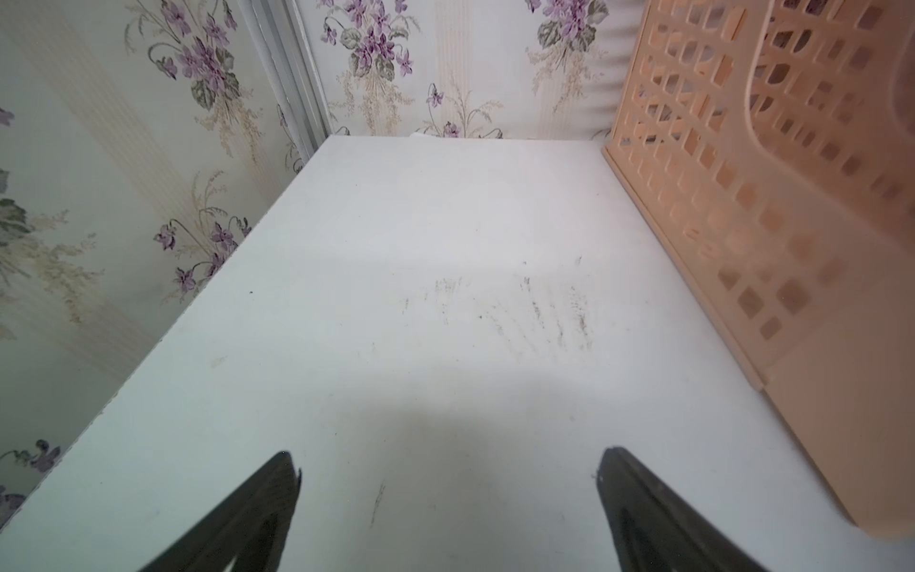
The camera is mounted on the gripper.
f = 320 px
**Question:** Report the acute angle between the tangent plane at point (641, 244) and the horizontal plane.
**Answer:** Roughly 0 deg.

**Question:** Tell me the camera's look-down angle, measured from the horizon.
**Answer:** Roughly 48 deg.

